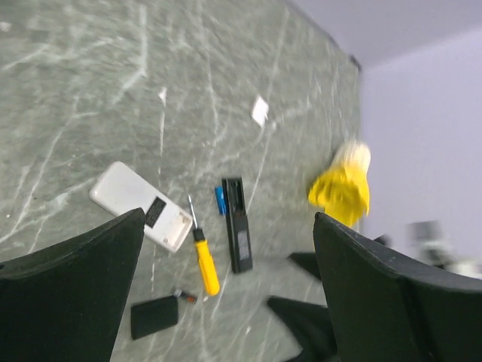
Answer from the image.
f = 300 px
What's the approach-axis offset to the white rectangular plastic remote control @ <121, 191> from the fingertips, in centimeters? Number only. 12.5
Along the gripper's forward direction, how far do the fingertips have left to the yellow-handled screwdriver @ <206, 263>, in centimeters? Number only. 9.4
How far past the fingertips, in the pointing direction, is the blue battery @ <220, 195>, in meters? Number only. 0.190
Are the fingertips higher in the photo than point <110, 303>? yes
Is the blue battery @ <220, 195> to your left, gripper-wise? yes
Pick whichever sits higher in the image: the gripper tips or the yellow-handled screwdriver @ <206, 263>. the gripper tips
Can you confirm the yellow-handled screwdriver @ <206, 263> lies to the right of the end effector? no
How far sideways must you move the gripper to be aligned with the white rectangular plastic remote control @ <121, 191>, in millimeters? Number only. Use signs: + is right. -133
